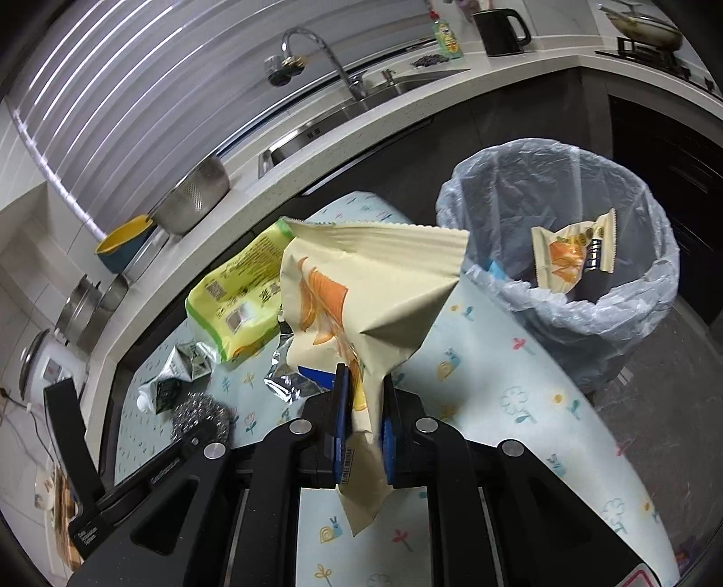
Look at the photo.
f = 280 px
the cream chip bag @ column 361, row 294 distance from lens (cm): 8.7
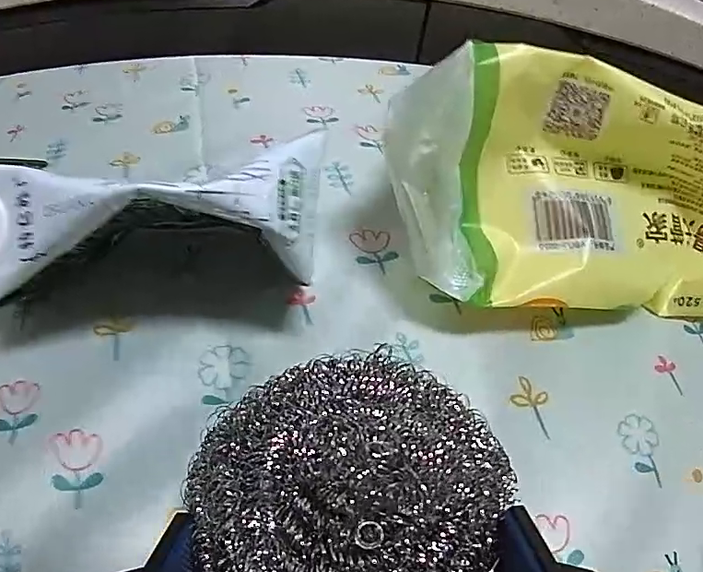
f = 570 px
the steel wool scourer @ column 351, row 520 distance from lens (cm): 10.4
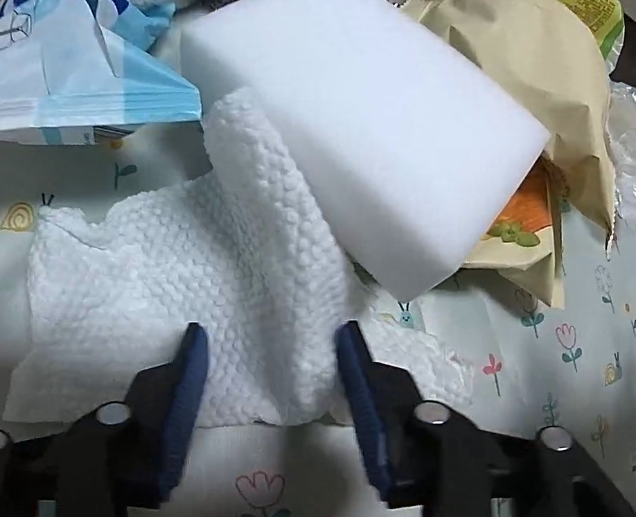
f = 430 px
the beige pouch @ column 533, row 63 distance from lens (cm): 13.4
